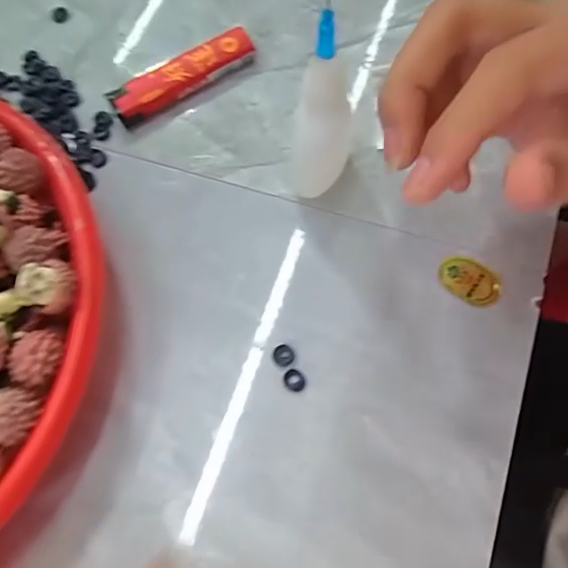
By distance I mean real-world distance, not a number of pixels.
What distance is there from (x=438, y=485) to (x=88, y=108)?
0.241 m

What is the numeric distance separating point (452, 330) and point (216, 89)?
0.166 metres

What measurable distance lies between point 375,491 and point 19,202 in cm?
18.2

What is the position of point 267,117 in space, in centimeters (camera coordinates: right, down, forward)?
(-0.8, -8.2, 26.1)

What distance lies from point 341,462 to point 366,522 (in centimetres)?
2.4

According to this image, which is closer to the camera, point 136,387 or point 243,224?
point 136,387

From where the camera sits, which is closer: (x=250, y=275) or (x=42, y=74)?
(x=250, y=275)

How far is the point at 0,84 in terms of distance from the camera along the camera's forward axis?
10.73 inches

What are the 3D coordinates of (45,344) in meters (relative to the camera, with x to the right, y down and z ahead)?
(-0.087, 0.022, 0.186)

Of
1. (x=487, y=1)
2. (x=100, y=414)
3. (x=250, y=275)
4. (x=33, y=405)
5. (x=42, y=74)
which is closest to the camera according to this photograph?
(x=487, y=1)

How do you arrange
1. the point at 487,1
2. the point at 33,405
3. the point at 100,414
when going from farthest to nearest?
the point at 100,414 > the point at 33,405 > the point at 487,1

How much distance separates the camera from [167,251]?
0.234m

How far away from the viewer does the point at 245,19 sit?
0.946ft

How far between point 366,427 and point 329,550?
48 millimetres

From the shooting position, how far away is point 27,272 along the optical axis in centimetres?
18.7

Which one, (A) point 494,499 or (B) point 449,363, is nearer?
(A) point 494,499

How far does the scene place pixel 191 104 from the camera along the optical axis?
265mm

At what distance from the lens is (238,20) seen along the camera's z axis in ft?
0.948

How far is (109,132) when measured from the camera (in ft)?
0.855

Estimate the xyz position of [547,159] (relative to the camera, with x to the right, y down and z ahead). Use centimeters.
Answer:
(7.0, -3.3, 14.0)

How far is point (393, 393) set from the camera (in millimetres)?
209

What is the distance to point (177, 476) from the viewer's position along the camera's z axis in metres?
0.198

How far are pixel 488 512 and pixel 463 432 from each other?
30mm
